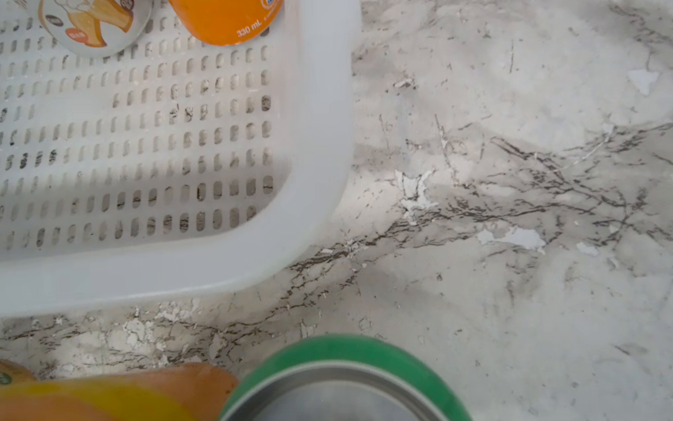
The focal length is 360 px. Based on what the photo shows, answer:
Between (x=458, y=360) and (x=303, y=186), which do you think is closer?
(x=303, y=186)

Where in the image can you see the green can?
[351,355]

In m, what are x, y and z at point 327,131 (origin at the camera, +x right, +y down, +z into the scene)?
(-0.002, -0.017, 0.088)

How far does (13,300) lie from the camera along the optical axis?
83 millimetres

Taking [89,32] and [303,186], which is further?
[89,32]

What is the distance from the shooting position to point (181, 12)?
200 millimetres

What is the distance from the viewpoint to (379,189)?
0.642 feet

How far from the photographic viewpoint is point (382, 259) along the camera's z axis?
0.183m

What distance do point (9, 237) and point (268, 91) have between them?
6.51 inches

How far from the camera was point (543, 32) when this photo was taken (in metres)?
0.216

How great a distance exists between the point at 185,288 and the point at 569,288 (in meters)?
0.173

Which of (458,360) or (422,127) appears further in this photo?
(422,127)

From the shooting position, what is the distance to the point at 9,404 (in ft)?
0.257

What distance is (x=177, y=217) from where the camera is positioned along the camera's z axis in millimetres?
194

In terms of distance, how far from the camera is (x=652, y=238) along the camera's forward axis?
0.175 metres

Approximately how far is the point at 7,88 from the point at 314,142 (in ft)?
0.843

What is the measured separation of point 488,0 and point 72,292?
24.7 cm

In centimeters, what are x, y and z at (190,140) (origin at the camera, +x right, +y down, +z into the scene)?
(-8.5, -3.7, 21.4)
